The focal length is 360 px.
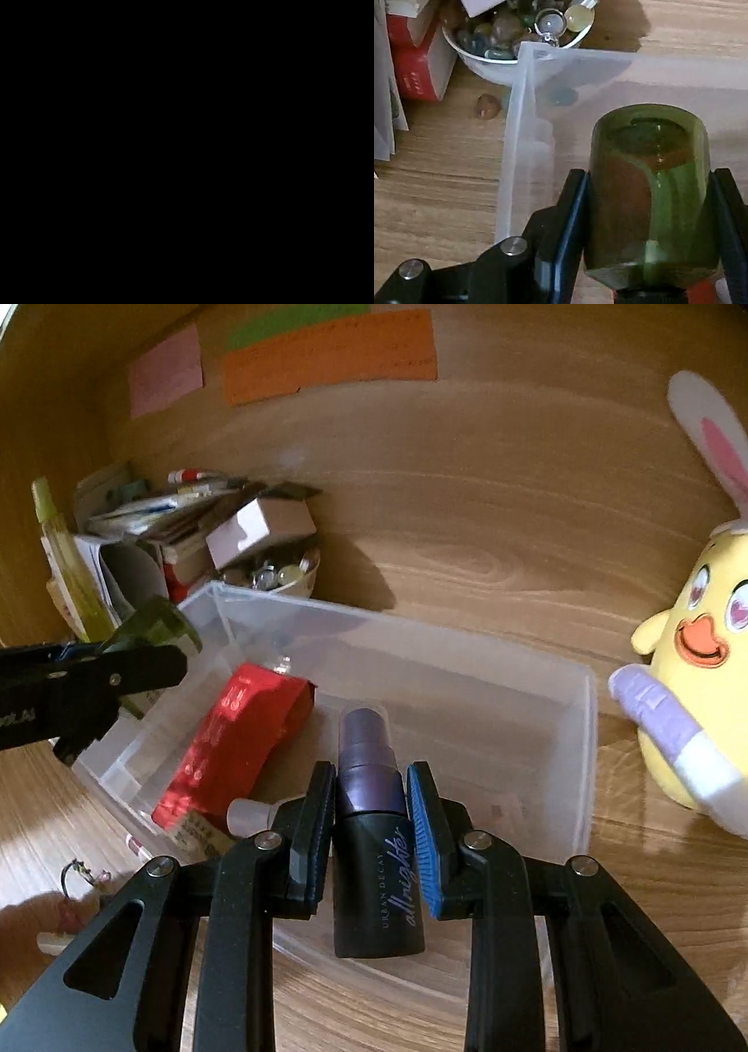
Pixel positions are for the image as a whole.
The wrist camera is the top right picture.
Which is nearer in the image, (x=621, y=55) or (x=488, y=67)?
(x=621, y=55)

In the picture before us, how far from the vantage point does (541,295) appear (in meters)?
0.078

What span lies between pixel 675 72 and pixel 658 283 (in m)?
0.127

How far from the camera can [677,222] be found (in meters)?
0.092

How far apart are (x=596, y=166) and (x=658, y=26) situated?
0.237 meters

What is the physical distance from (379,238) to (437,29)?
13.8cm

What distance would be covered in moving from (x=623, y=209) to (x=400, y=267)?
0.204 ft

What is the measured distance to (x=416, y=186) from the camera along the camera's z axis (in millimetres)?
220

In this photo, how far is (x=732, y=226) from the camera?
0.084 meters

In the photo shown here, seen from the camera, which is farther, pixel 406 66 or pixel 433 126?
pixel 433 126

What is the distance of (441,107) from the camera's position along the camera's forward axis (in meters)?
0.256

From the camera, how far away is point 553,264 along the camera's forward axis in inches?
3.23

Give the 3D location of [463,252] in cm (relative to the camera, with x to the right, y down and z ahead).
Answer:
(-5.8, 5.9, 19.7)

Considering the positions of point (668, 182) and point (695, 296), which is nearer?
point (668, 182)

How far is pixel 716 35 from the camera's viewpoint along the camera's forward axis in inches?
11.98

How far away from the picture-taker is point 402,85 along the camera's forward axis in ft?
0.741

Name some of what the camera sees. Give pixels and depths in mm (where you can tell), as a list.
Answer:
- clear plastic bin (686, 68)
- dark green bottle (652, 201): 94 mm

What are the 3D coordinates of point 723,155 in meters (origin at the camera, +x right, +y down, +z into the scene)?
(0.113, 0.004, 0.232)
